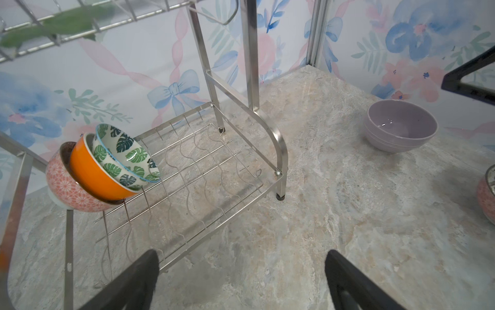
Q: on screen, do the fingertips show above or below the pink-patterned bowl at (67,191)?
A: below
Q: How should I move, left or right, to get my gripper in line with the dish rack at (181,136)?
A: left
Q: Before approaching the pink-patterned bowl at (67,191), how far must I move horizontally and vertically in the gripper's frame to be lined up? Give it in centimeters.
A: left 23.6 cm; down 5.4 cm
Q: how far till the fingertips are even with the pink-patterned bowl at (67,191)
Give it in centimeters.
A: 13.4 cm
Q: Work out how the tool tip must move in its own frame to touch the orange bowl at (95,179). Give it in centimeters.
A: left 20.6 cm; down 4.5 cm; forward 14.7 cm
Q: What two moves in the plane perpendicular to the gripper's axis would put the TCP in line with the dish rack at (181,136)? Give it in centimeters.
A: left 16.3 cm; down 7.2 cm
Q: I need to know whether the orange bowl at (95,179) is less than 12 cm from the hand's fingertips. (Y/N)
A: N
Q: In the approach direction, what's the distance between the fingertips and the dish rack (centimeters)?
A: 38.6 cm
